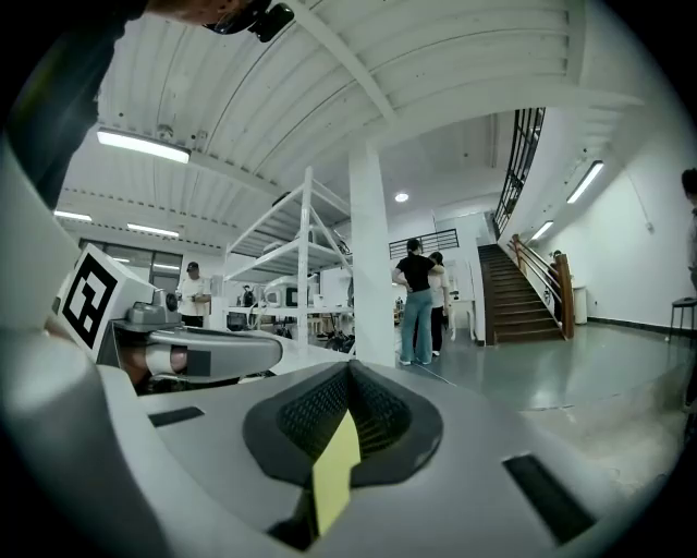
| front-most of the surface at (303, 244), the surface at (240, 316) | the surface at (303, 244) |
| the surface at (383, 144) depth from viewpoint | 1.36 m |
| nearer item, the surface at (425, 269) vs the surface at (432, 192) | the surface at (425, 269) |
| sensor-to-surface at (277, 349) distance | 0.12 m |
| the surface at (387, 265) depth from viewpoint | 1.26 m |
